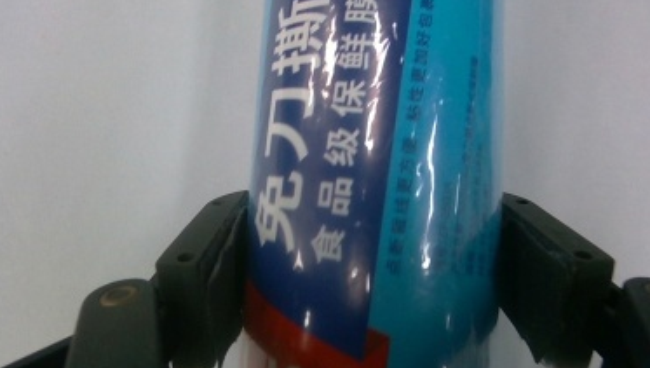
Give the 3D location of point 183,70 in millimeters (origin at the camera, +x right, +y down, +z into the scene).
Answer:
(-47, -37, 126)

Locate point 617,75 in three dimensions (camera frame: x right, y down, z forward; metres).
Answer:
(0.104, -0.039, 0.133)

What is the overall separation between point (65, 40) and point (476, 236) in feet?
0.453

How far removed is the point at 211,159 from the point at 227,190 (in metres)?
0.011

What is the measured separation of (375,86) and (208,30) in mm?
86

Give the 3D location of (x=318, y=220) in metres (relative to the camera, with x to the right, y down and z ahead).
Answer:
(-0.001, 0.006, 0.066)

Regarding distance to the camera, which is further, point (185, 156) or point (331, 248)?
point (185, 156)

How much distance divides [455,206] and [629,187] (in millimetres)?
106

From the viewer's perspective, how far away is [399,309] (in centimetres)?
6.3

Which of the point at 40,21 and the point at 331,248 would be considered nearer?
the point at 331,248

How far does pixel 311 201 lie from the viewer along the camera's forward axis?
2.61 inches

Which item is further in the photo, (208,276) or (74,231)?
(74,231)

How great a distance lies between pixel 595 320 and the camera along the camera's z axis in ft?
0.217

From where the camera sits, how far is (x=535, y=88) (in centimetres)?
13.1

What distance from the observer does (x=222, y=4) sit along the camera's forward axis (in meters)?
0.129

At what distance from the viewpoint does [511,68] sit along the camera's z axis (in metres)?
0.132

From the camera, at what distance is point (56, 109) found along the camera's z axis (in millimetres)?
123

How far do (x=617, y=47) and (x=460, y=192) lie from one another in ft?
0.386

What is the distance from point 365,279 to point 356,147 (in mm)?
23

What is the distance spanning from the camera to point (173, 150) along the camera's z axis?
12.3cm

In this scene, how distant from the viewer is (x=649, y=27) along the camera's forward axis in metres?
0.136
